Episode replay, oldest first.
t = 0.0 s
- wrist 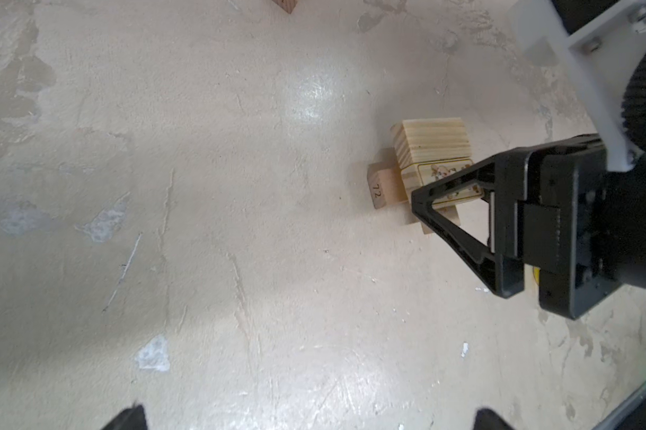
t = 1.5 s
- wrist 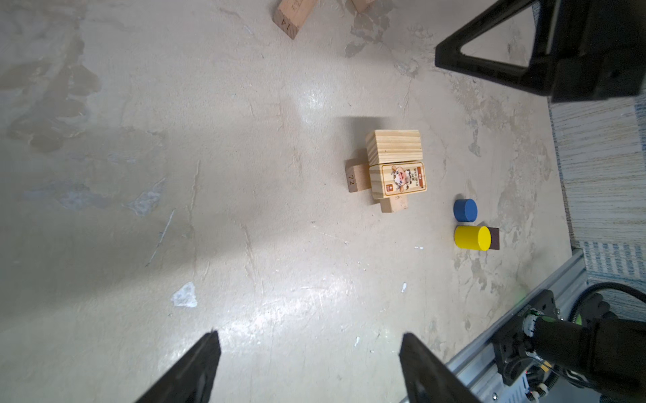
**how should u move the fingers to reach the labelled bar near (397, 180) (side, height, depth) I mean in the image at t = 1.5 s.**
Right: 8.5 cm, up: 0.3 cm and forward: 13.3 cm.

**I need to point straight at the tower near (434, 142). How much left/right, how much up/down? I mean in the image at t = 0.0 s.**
Right: 9.0 cm and up: 0.4 cm.

